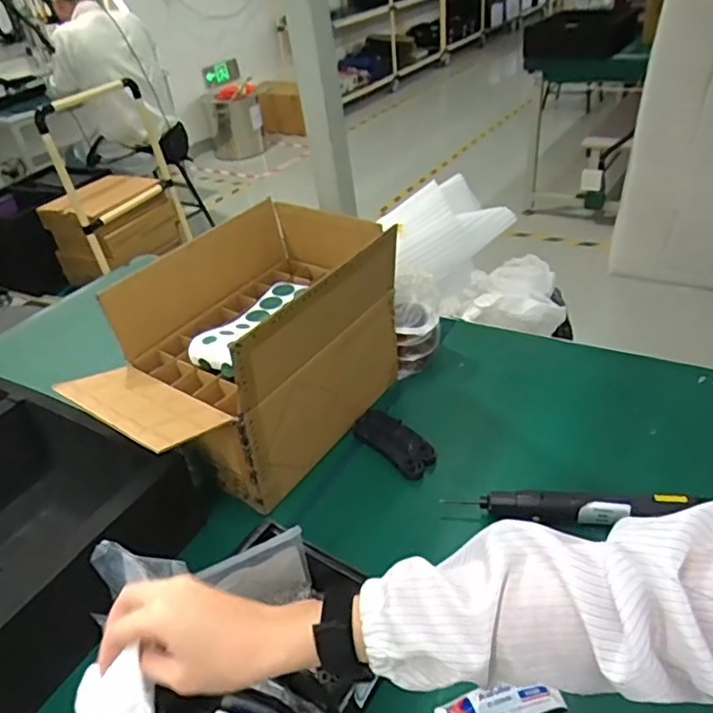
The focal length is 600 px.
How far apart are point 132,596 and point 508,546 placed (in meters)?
0.273

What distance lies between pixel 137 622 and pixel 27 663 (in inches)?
9.56

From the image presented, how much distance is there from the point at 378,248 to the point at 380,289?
7.1 cm

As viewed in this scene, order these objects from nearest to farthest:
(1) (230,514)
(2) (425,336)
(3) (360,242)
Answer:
(1) (230,514), (3) (360,242), (2) (425,336)

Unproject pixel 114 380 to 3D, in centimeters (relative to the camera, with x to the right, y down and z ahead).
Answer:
(-27.3, 2.7, 67.7)

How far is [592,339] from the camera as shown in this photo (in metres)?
2.664

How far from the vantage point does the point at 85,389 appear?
2.121 ft

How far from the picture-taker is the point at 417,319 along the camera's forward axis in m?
0.935

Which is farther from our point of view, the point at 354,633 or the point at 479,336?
the point at 479,336

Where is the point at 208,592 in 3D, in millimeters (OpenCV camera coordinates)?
(-103, 165, 418)

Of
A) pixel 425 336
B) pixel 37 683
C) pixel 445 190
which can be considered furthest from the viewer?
pixel 445 190

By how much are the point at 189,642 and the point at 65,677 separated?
275 mm

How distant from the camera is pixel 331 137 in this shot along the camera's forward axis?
2.739 ft

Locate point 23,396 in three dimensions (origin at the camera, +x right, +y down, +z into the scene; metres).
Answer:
(-0.432, 0.052, 0.778)

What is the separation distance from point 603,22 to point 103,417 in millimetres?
2305

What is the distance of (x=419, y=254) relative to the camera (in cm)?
119.5

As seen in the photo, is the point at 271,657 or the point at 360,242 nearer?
the point at 271,657

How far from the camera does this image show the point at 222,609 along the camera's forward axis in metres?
0.406

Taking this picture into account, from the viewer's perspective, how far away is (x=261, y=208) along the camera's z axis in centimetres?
85.9

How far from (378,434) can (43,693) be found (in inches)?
17.97

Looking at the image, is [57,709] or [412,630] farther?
[57,709]

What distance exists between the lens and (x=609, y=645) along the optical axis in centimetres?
34.0

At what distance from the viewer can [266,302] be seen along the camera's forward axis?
81.6 cm
